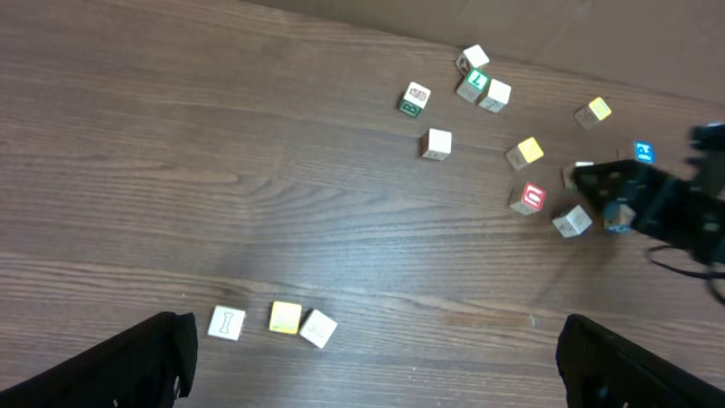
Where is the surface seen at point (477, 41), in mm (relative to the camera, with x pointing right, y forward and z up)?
(170, 549, 245)

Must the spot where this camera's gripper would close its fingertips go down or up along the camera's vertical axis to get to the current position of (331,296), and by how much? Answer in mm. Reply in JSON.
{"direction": "down", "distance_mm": 73}

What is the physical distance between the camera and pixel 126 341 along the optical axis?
7.7cm

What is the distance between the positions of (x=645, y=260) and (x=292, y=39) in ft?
1.952

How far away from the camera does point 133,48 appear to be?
0.459m

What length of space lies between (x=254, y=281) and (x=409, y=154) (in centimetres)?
25.5

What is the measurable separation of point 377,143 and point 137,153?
29.1 cm

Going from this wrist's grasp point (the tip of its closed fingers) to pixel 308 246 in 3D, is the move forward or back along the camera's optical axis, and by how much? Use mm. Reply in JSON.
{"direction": "forward", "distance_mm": 345}

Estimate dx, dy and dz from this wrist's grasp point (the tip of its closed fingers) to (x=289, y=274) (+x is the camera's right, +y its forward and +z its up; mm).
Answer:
(-85, 332, -47)

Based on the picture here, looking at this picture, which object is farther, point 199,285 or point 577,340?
point 199,285

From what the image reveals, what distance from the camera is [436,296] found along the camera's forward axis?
45.6 cm

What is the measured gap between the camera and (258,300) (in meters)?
0.414

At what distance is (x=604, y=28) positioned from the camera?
502mm

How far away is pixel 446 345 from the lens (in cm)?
44.3

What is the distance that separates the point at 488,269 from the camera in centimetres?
47.9

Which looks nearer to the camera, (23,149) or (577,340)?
(577,340)

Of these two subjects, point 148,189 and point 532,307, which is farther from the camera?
point 532,307

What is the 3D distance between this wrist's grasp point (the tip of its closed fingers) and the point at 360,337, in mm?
351

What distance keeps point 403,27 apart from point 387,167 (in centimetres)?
21.8

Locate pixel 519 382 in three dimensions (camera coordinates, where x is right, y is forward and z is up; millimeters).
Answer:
(191, 449, -218)

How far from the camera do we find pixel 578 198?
1.754 ft

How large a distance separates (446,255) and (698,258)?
0.251 metres

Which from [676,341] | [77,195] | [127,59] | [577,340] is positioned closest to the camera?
[577,340]

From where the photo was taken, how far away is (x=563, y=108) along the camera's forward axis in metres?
0.573

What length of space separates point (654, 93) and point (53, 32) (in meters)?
0.889

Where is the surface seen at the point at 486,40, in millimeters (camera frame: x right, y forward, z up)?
(183, 544, 245)

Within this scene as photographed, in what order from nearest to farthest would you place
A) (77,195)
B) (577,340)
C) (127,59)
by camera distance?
(577,340), (77,195), (127,59)
